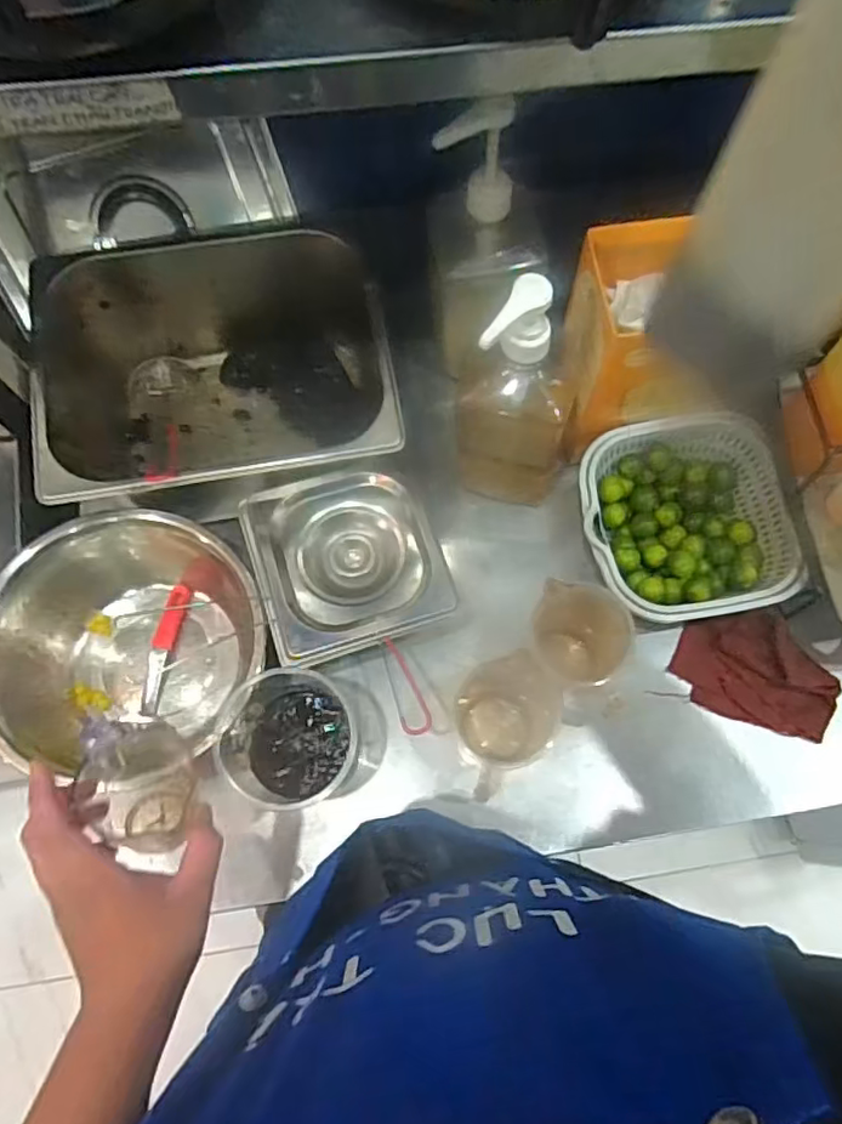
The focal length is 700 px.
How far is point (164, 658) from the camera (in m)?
0.698
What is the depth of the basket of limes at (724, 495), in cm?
72.3
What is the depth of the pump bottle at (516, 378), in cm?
66.6
